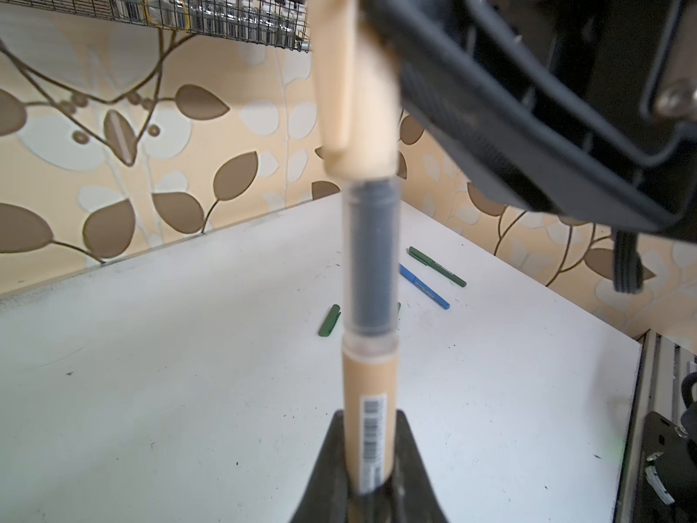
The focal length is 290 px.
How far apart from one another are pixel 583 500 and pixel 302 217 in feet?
2.07

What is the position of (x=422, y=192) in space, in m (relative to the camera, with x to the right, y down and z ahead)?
(0.216, -0.185, 0.829)

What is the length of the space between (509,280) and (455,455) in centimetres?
37.7

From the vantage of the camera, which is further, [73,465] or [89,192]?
[89,192]

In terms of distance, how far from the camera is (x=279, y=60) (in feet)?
1.83

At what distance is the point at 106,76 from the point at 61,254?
0.26 metres

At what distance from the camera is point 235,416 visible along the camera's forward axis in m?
0.35

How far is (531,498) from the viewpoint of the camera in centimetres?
30.9

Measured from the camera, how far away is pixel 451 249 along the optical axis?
652 mm

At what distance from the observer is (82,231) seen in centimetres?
49.2

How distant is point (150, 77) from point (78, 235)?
10.07 inches

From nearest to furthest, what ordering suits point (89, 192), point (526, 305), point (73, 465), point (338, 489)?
point (338, 489) < point (73, 465) < point (89, 192) < point (526, 305)

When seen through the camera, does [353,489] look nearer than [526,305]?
Yes

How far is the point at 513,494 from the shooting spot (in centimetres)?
31.1

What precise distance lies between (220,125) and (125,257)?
0.28 metres

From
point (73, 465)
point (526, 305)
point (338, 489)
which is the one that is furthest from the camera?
point (526, 305)

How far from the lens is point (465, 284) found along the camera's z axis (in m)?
0.56

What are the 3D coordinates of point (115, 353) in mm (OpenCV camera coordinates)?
(-292, 109, 395)

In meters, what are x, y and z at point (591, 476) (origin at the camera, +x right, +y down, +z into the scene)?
(0.293, 0.242, 0.330)

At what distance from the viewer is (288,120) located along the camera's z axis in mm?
631

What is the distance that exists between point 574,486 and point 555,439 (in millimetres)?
47

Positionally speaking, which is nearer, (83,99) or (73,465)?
(73,465)

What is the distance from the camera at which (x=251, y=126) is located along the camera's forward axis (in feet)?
1.92
